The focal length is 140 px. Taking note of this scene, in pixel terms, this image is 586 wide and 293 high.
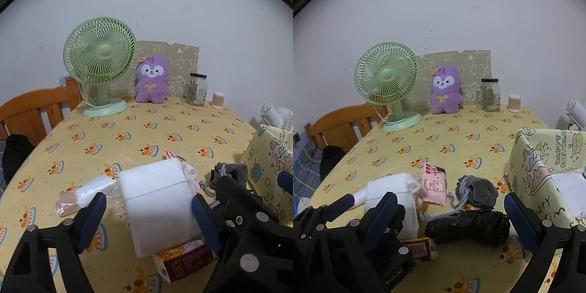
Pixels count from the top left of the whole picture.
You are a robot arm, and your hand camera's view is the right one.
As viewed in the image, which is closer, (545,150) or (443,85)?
(545,150)

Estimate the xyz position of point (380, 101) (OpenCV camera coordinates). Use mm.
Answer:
(-197, -154, 419)

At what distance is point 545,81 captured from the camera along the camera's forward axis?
51.2 cm

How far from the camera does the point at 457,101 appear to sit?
0.559 meters

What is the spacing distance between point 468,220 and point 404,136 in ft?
1.195

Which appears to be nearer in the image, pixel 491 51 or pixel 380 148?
pixel 380 148

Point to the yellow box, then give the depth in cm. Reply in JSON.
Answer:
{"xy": [537, 171], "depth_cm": 10.6}

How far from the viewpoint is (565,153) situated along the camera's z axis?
0.164 metres

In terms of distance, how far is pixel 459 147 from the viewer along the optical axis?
0.338 m

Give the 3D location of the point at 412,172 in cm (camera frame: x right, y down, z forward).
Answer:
(-5.8, 5.3, 28.3)

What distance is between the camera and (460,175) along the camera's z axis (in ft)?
0.831

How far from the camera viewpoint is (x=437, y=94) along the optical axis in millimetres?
557

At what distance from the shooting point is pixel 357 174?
30.2cm

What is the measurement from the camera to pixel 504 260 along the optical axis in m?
0.109

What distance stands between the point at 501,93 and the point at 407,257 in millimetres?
711

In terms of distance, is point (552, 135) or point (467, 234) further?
point (552, 135)

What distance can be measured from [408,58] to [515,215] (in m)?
0.480

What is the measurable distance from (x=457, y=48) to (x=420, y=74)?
0.724ft
